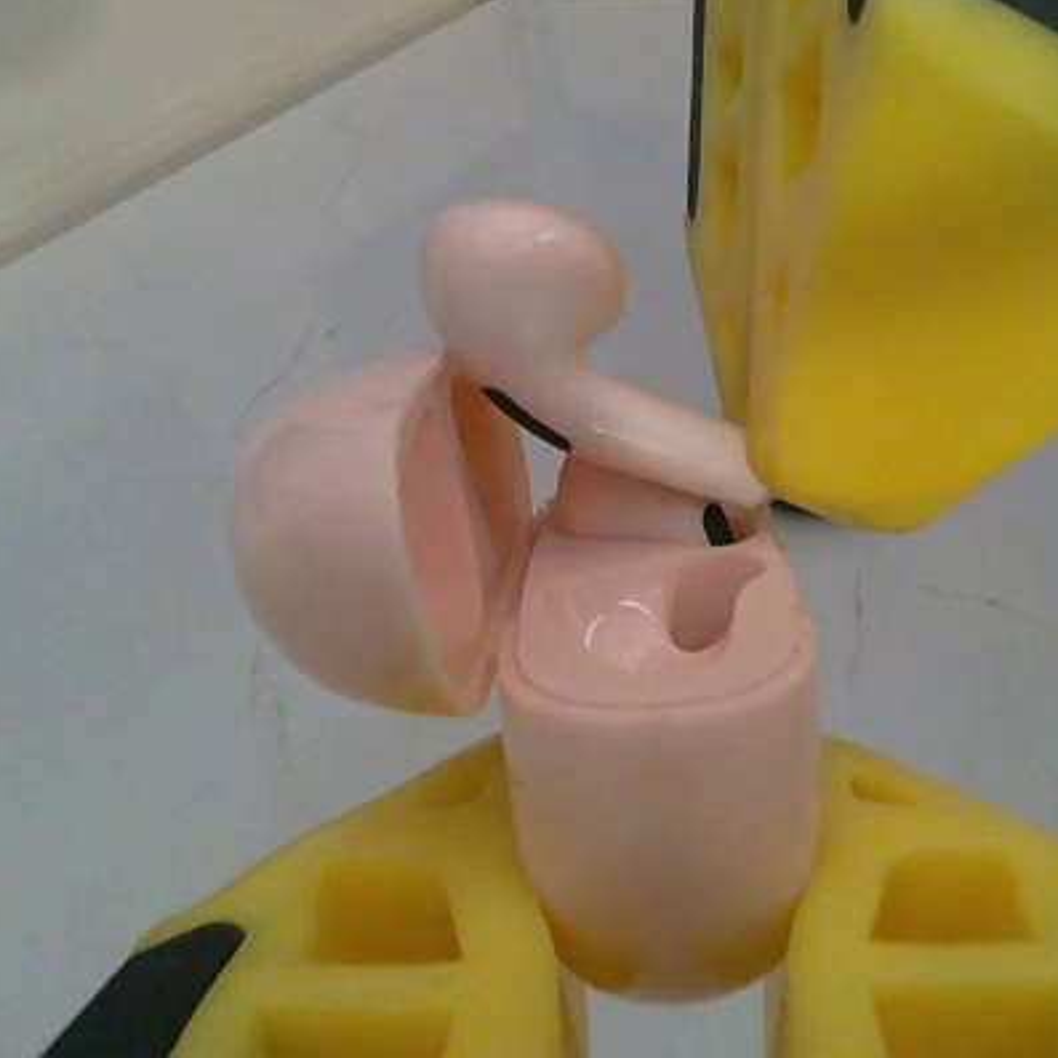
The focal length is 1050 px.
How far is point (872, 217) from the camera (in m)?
0.07
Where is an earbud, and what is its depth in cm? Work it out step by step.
Position in the image: (534, 307)
Endpoints: (459, 206), (653, 479)
Span in pixels = √((653 − 459)² + (479 − 206)²) = 335 px
True span ≈ 2.4 cm
Distance = focal length × true span / span in pixels = 1050 × 2.4 / 335 = 7.5 cm
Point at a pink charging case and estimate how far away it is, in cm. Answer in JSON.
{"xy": [656, 771], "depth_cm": 5.9}
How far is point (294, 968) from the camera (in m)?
0.06
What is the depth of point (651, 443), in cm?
7.8
